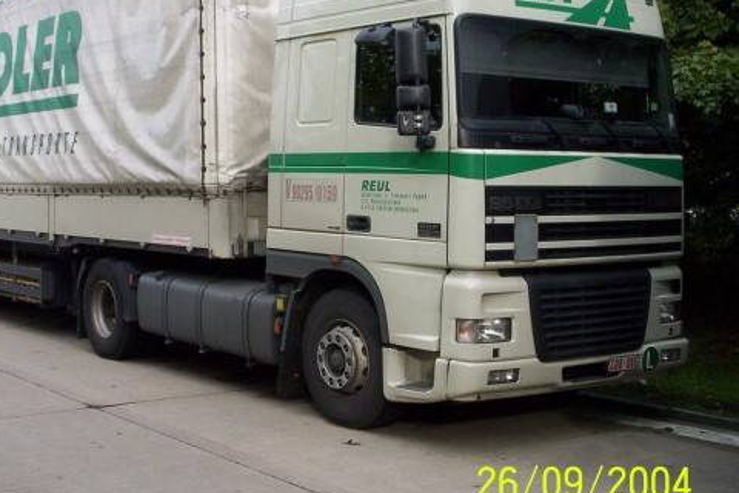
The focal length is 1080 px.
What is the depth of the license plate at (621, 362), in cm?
777.0
